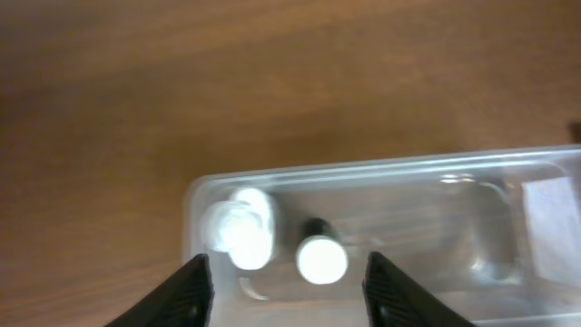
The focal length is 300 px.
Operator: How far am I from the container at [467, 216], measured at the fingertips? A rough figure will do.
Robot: 284 mm
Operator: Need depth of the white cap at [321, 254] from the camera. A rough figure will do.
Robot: 197 mm
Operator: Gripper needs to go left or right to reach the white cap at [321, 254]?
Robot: Right
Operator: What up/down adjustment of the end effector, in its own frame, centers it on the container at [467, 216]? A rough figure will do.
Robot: Down: 113 mm
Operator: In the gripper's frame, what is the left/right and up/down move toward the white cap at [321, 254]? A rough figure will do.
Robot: Right: 21 mm, down: 69 mm
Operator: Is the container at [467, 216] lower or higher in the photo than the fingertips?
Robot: Higher
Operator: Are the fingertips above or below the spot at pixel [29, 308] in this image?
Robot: Above
